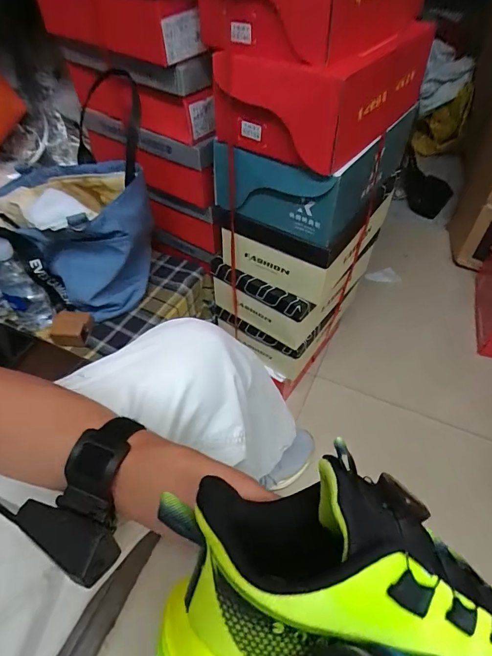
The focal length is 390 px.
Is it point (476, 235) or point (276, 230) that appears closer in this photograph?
point (276, 230)

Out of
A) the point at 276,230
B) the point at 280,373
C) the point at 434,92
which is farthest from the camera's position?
the point at 434,92

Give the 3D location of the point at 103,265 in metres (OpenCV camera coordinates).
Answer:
(-0.243, -0.107, 0.668)

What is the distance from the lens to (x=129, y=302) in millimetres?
718

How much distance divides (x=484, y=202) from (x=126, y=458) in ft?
4.02

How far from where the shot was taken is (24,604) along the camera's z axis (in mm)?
285

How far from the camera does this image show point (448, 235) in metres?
1.29

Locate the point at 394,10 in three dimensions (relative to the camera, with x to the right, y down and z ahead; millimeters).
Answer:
(200, -427, 526)

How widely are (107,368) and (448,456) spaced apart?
34.08 inches

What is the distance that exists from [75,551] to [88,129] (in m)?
0.75

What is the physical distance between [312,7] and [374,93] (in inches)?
7.05

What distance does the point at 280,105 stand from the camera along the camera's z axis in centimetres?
56.4

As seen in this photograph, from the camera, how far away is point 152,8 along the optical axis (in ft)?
1.68

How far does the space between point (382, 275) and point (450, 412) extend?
45.5cm

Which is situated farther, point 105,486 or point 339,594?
point 105,486

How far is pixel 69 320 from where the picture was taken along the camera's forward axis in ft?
2.17

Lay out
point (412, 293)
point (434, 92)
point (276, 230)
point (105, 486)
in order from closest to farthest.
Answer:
point (105, 486), point (276, 230), point (412, 293), point (434, 92)

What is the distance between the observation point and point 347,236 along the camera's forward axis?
625mm

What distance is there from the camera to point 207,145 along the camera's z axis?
60.0 cm

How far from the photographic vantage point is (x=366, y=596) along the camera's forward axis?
0.512 feet

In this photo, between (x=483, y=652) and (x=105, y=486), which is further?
(x=105, y=486)

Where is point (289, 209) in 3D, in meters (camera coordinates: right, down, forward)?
(0.064, -0.177, 0.583)

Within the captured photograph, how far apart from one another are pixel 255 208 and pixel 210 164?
10.0 cm
